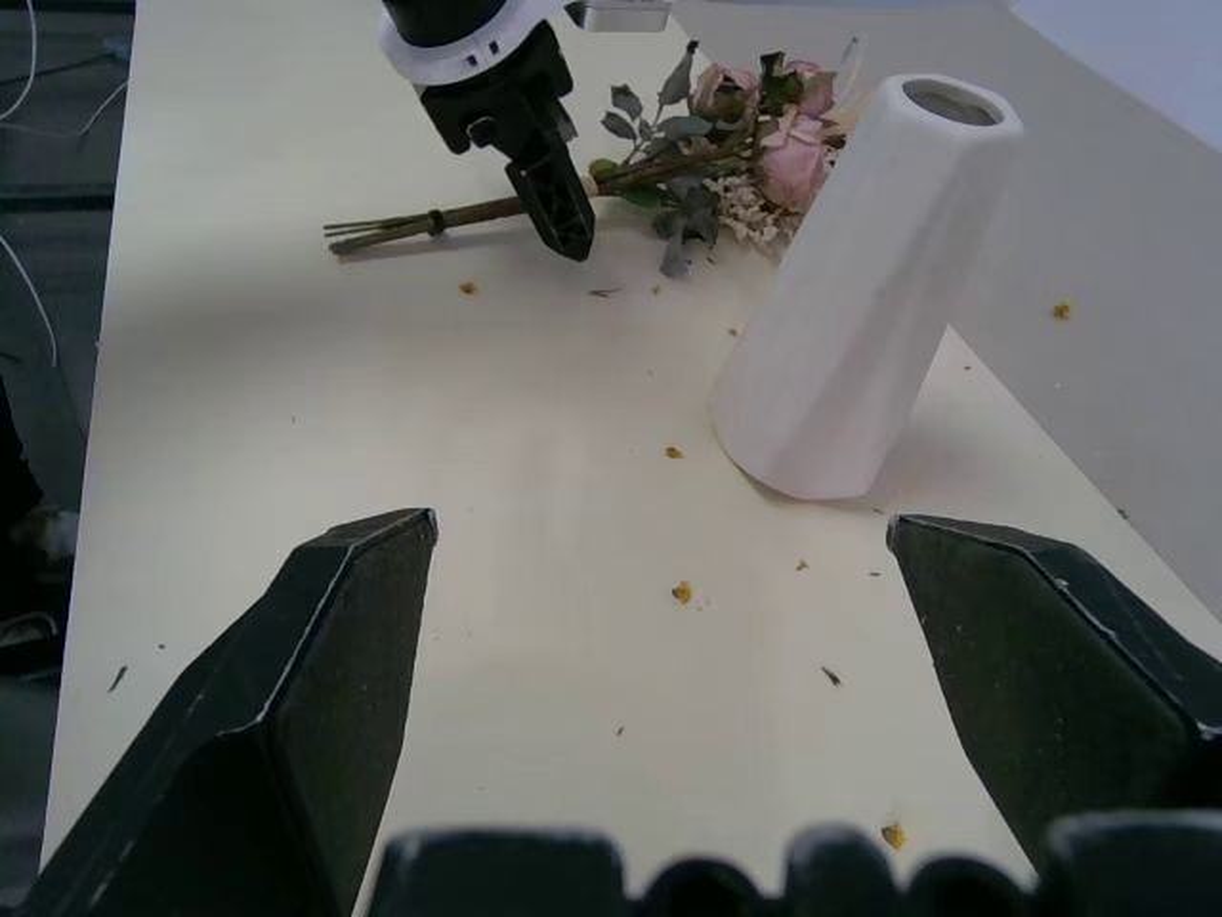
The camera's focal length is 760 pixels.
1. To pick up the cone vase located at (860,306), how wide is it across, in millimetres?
58 millimetres
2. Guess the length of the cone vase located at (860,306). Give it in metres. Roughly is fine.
0.15 metres
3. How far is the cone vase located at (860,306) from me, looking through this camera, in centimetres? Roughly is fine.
25 centimetres
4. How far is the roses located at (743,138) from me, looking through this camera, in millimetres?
411 millimetres
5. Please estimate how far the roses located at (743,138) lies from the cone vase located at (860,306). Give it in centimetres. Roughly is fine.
21 centimetres
